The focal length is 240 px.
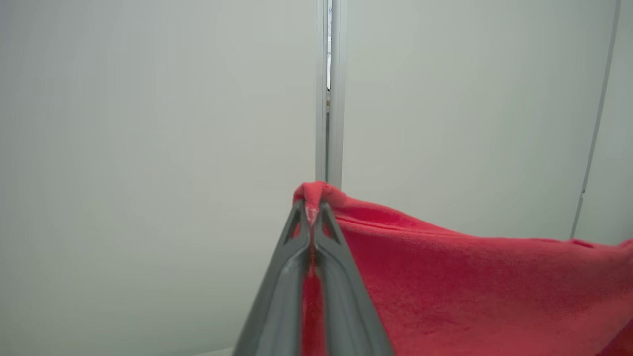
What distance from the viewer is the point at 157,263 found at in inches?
22.95

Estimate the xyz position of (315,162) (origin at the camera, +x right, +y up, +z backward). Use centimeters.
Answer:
(-0.5, 6.9, -64.9)

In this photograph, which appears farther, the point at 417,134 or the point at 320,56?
the point at 417,134

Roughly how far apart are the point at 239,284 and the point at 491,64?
0.979 meters

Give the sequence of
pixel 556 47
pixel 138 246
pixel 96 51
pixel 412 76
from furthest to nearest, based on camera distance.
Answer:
1. pixel 556 47
2. pixel 412 76
3. pixel 138 246
4. pixel 96 51

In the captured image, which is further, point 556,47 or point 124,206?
point 556,47

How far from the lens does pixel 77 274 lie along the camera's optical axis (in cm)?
53.5

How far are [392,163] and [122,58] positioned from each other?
27.32 inches

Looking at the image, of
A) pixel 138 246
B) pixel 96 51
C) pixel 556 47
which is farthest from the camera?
pixel 556 47

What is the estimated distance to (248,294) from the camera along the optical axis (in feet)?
2.182

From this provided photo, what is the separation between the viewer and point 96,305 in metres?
0.558

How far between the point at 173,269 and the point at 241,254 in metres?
0.167

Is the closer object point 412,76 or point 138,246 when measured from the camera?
point 138,246

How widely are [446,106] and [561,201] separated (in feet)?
2.218

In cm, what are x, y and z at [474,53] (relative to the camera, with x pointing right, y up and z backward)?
(45.8, 39.7, -69.2)

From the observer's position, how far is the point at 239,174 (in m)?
0.600

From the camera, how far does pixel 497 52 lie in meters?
0.710

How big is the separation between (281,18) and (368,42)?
22.6 centimetres

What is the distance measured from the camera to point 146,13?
48.2 cm

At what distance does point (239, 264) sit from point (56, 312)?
44.1 centimetres

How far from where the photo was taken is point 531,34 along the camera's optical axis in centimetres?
72.5

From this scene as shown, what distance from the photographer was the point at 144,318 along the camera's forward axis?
597 mm

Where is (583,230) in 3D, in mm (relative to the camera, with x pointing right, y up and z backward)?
(1082, -172, -933)
